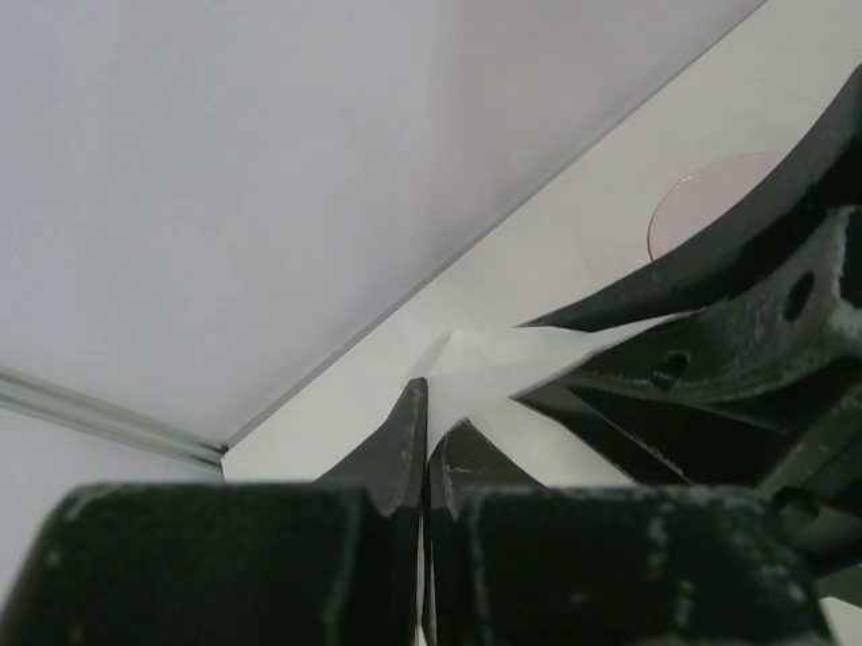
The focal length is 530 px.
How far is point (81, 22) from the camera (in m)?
0.419
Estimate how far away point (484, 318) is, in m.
0.664
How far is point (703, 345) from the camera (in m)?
0.107
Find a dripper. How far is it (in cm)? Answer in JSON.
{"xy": [707, 205], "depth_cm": 36.1}
